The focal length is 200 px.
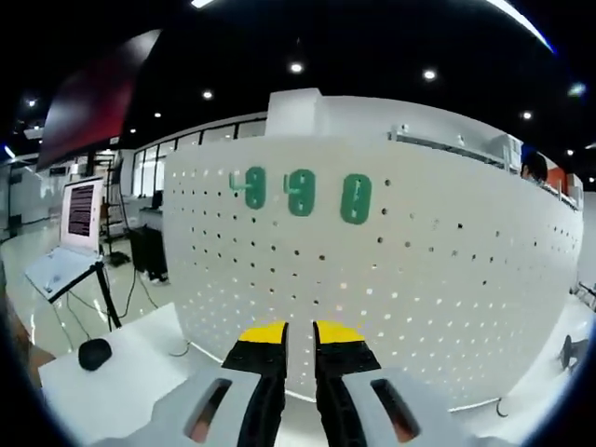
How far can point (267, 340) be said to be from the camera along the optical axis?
0.263 feet

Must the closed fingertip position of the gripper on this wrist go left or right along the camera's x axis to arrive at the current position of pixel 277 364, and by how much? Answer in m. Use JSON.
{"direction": "left", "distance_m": 0.020}

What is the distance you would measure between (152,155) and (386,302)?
243.25 inches

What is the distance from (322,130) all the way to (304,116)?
0.332 m

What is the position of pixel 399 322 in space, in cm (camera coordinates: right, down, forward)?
(10.1, 9.5, 17.0)

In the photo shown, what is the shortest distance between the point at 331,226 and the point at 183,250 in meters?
0.224

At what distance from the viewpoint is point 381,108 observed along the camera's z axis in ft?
6.978

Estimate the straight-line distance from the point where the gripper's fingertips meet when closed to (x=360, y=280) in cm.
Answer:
6.8

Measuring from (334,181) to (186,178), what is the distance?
202 mm

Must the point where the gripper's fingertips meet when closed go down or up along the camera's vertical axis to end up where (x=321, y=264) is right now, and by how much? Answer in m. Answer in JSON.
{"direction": "up", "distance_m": 0.022}

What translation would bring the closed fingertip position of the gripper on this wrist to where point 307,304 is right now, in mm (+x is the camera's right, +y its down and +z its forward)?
(-4, 23, 73)

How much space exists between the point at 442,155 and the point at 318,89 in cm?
277.8

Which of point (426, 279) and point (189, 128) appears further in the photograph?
point (189, 128)

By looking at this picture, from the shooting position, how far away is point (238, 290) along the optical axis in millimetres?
232

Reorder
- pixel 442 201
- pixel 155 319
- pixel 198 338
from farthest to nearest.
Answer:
pixel 155 319, pixel 198 338, pixel 442 201

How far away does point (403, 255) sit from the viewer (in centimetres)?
16.0

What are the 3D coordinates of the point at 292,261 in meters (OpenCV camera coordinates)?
(-0.008, 0.031, 0.198)

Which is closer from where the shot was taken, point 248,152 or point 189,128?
point 248,152

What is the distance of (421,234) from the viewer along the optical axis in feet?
0.497

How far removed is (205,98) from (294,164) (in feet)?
12.974

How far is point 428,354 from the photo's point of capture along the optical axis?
16.1 centimetres

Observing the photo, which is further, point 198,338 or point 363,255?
point 198,338

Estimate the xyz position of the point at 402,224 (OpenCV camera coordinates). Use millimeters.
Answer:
(89, -5, 157)

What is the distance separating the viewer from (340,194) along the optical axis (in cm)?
17.1

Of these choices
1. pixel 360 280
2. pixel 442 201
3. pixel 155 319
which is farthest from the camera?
pixel 155 319

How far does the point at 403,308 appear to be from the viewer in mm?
166

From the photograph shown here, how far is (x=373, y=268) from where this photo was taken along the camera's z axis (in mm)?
172
